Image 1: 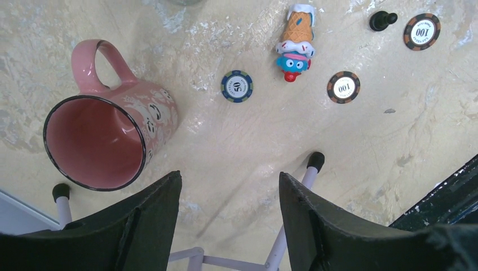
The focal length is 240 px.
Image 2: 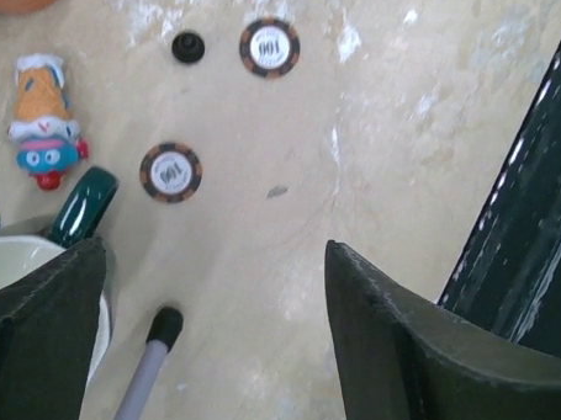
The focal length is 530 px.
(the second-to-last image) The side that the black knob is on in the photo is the right.
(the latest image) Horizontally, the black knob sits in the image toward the left.
